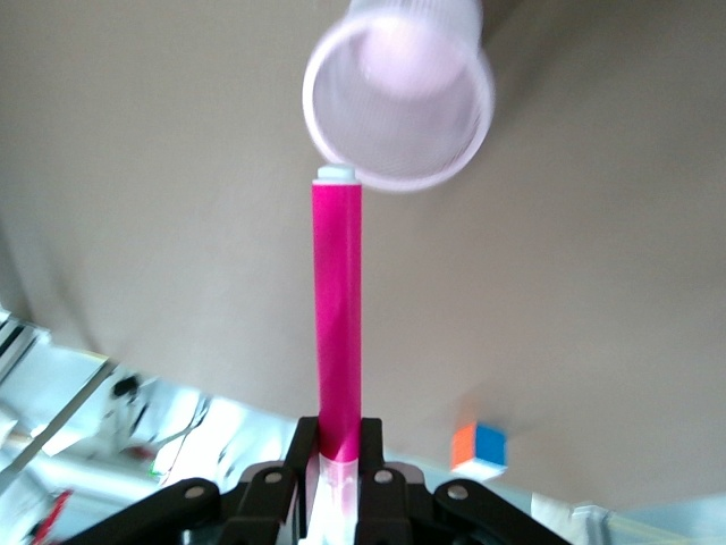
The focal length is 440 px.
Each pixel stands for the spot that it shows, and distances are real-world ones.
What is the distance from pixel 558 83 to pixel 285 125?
0.608 feet

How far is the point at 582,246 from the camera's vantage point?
0.369m

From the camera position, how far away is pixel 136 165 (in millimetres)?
372

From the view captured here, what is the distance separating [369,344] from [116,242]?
0.985 ft

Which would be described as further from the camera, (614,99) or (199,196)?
(199,196)

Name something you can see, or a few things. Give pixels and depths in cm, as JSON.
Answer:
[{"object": "pink marker", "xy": [338, 307], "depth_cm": 12.9}]

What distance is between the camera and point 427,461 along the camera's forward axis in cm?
82.1

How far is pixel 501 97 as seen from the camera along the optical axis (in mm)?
281

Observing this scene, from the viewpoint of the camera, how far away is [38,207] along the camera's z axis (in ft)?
1.417

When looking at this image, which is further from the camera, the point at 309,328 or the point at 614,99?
the point at 309,328

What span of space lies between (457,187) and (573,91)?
102 millimetres

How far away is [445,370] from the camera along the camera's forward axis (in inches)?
22.00

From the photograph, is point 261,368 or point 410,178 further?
point 261,368

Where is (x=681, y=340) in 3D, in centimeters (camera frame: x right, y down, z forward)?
(31.8, 6.3, 44.1)

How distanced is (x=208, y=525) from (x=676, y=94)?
32.1 centimetres

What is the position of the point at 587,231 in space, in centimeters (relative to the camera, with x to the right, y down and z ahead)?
(17.9, -3.8, 35.5)

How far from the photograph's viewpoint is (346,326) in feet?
0.432

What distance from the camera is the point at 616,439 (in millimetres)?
643
